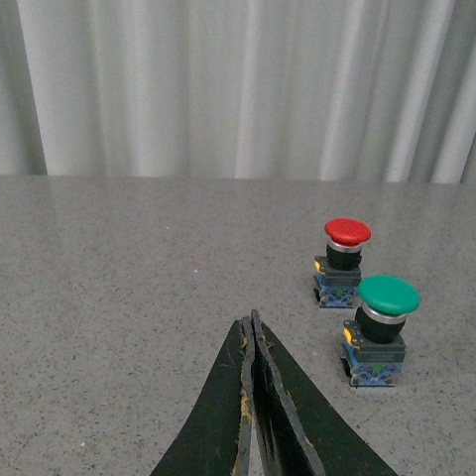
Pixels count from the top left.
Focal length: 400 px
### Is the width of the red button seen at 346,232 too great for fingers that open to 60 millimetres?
no

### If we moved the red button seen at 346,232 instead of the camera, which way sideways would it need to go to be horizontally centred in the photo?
left

